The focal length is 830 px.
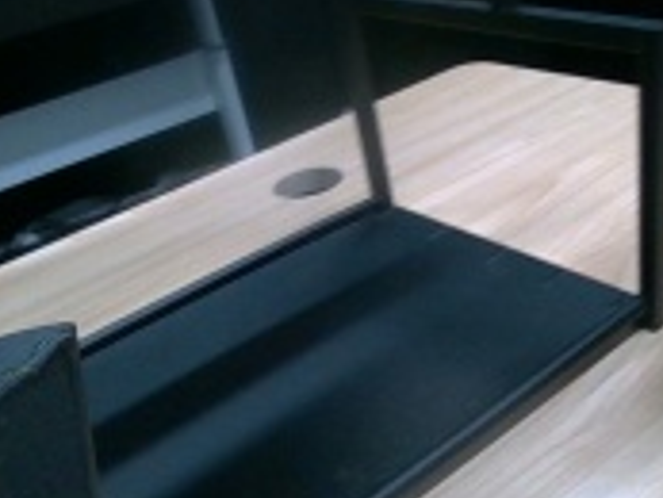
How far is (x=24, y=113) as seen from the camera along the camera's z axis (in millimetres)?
1560

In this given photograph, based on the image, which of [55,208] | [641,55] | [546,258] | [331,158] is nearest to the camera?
[641,55]

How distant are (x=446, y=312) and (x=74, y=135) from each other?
139.6 cm

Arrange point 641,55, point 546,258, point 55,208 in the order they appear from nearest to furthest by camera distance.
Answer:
point 641,55
point 546,258
point 55,208

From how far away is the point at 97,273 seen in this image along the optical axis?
454 mm

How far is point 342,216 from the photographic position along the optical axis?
1.396 feet

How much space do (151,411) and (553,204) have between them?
8.76 inches

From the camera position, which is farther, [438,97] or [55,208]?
[55,208]

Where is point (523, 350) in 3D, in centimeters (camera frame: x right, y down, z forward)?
(7.2, 3.8, 30.4)

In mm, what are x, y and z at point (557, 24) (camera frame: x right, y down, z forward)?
(79, -78, 290)

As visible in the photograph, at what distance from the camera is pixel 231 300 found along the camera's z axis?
1.259 ft

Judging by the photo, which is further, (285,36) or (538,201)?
(285,36)

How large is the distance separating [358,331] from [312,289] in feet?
0.147

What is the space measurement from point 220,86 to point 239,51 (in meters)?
0.097

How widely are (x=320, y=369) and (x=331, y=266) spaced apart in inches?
3.15

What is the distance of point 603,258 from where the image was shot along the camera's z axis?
36.4 cm

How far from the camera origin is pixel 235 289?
0.393m

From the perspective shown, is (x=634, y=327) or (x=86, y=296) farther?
(x=86, y=296)

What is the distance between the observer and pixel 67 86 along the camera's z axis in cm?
164.5

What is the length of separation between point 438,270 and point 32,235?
1542 mm

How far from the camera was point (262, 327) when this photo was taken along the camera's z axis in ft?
1.177

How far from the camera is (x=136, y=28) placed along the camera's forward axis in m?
1.667

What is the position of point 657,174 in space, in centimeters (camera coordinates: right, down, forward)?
(11.4, -2.6, 28.5)
